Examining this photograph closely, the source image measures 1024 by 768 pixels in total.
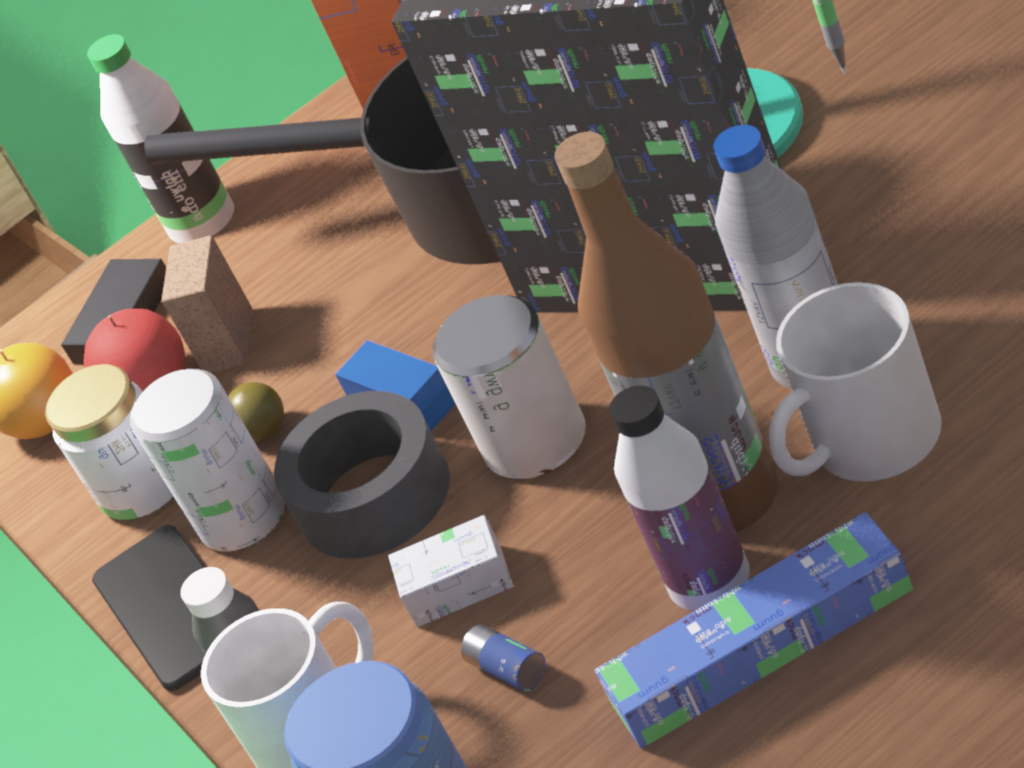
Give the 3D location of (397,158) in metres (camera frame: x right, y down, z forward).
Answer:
(-0.088, -0.173, 1.979)

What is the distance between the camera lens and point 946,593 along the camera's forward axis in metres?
1.557

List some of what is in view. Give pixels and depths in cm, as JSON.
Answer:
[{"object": "can", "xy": [509, 386], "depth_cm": 168.0}, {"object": "bottle", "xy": [767, 237], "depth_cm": 162.4}]

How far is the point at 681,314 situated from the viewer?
1529mm

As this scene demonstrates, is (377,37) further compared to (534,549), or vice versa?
(377,37)

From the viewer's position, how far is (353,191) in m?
2.034

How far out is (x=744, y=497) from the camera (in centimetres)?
163.3

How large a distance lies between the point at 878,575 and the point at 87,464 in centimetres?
57.9

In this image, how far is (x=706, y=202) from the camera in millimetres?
1721

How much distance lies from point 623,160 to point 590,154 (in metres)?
0.246

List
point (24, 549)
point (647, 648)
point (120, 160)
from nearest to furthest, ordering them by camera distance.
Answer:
point (647, 648) < point (24, 549) < point (120, 160)

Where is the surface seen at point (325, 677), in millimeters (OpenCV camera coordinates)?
(-108, 171, 1503)

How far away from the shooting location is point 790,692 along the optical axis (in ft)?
5.066

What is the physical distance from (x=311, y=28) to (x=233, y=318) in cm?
192.5

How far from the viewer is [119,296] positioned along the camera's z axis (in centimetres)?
199.9

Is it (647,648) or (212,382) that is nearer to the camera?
(647,648)

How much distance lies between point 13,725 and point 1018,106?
62.40 inches

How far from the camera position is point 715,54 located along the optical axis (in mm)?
1644
